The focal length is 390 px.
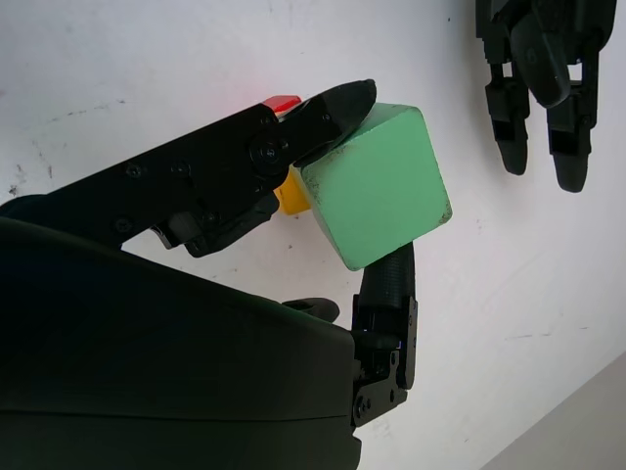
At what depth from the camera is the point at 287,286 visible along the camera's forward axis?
1.088ft

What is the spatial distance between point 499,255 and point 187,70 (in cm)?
36.7

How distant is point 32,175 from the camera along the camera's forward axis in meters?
0.228

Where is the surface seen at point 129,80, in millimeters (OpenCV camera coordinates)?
(-118, -96, 235)

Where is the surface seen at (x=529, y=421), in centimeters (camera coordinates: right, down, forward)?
(31.7, 28.2, 57.9)

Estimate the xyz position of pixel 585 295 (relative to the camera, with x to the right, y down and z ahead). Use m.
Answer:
(0.374, 0.084, 0.539)

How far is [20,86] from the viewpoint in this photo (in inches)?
8.39

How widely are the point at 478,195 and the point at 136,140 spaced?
31.8 cm

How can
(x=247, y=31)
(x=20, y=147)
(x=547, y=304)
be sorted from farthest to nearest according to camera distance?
(x=547, y=304), (x=247, y=31), (x=20, y=147)

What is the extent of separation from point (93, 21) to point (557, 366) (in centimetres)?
66.9

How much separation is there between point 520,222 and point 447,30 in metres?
0.229

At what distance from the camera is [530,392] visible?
1.815 feet

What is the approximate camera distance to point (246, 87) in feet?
0.874

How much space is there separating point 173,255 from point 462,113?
0.280 m

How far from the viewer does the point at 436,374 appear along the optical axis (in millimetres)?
450

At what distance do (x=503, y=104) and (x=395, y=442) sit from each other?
39.0 cm

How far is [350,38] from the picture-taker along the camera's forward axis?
287mm

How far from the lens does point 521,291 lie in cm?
47.2

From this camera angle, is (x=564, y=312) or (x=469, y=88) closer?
(x=469, y=88)

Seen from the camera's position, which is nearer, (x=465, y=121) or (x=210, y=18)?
(x=210, y=18)

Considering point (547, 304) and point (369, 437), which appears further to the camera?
point (547, 304)

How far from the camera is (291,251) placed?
322mm

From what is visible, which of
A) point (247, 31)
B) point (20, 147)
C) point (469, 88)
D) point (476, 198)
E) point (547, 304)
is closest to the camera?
point (20, 147)
